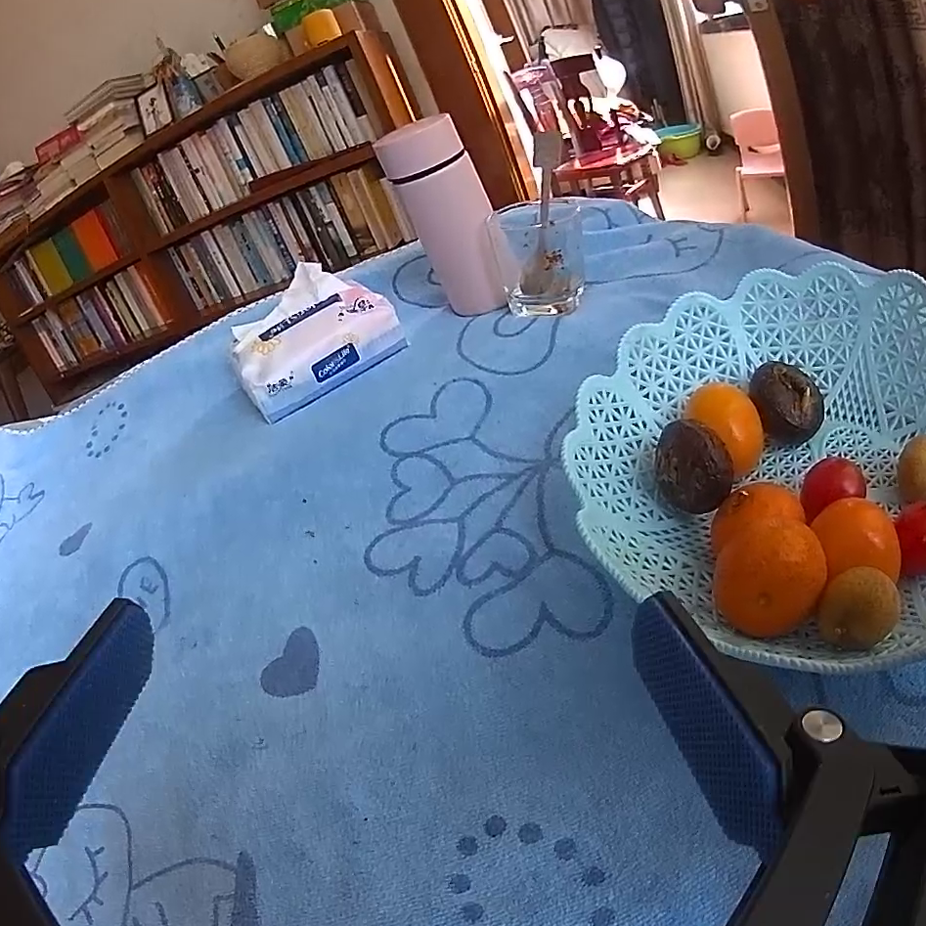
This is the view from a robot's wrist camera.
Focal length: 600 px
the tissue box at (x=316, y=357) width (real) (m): 0.125
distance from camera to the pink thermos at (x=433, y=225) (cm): 44.3
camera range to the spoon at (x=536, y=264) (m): 0.421
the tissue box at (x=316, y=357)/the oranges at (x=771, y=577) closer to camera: oranges
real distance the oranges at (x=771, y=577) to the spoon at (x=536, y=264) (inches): 12.4
